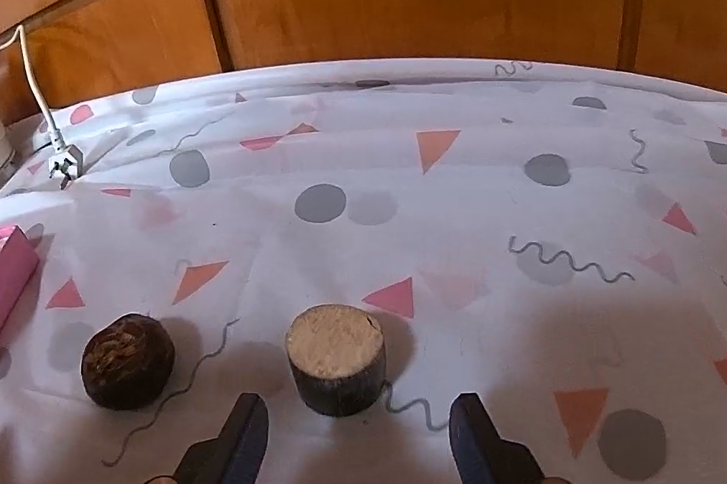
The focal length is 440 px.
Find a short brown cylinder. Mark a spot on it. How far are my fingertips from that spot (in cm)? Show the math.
Where the fingertips would meet: at (360, 406), depth ≈ 12.9 cm
Short brown cylinder: at (337, 355), depth ≈ 15.0 cm
Forward = object depth − fingertip depth = 15.0 − 12.9 = 2.1 cm
Right of the fingertips ≈ -0.8 cm
Down from the fingertips ≈ -1.2 cm
Distance = √(forward² + right² + down²) = √(2.1² + (-0.8)² + (-1.2)²) = 2.5 cm
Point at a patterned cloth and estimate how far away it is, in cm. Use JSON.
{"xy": [664, 280], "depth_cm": 18.6}
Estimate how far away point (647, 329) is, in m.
0.167
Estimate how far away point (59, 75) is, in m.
0.390
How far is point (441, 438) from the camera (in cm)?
14.8
